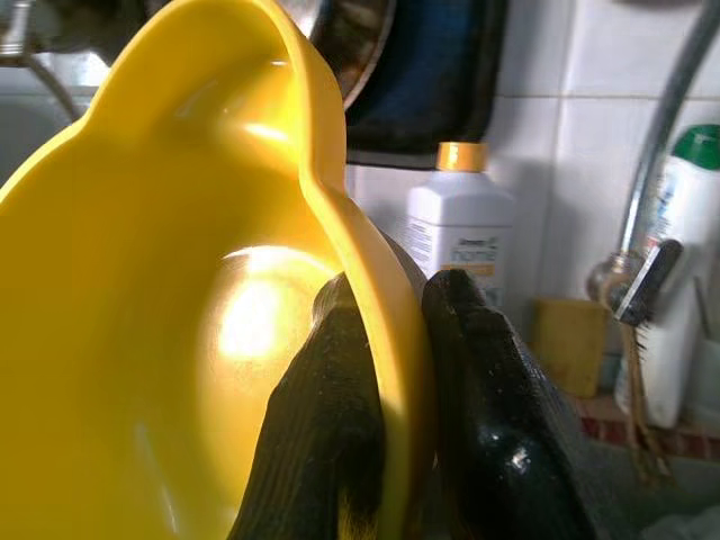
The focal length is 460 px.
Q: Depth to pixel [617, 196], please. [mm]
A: 418
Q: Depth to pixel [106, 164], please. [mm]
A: 133
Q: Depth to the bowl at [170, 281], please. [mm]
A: 154
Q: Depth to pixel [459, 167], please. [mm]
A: 379
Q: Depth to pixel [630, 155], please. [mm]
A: 409
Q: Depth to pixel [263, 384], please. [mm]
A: 134
